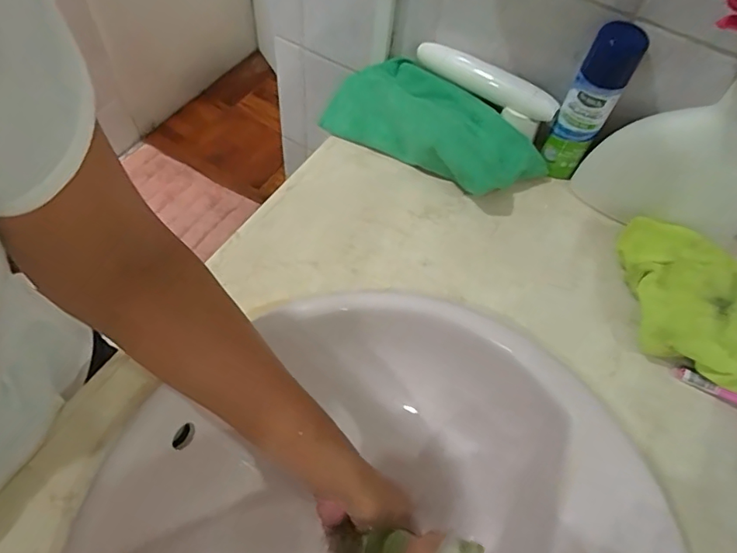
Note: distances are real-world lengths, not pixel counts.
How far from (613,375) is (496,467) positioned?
5.70 inches

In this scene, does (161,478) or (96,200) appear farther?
(161,478)

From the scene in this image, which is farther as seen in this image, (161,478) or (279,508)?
(279,508)

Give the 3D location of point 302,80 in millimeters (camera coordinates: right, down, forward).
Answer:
(-107, -317, 827)

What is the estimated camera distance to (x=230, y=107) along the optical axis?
75.26 inches

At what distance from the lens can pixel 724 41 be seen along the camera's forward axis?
1.536 ft

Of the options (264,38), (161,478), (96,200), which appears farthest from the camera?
(264,38)

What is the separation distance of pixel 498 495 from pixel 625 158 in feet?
1.315

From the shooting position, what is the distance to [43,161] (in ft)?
0.718

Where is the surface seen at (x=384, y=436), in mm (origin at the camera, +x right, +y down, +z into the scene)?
(16, 166, 530)

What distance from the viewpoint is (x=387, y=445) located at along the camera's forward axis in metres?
0.531

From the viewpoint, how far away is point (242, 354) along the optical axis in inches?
14.03

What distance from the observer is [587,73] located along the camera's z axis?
1.712 feet

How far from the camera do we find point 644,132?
0.552m

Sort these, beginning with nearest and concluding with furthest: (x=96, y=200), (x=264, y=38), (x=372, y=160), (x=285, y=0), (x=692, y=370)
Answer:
(x=96, y=200) < (x=692, y=370) < (x=372, y=160) < (x=285, y=0) < (x=264, y=38)

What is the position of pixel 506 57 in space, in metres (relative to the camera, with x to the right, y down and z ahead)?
(0.163, -0.259, 0.603)

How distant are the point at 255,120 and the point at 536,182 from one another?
1.491 m

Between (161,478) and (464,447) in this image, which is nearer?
(161,478)

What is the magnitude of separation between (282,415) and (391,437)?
0.629 feet

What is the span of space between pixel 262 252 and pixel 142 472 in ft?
0.752

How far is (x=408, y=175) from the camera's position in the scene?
61.0 cm

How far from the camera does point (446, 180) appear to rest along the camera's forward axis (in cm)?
60.3

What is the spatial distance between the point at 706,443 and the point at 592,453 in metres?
0.127
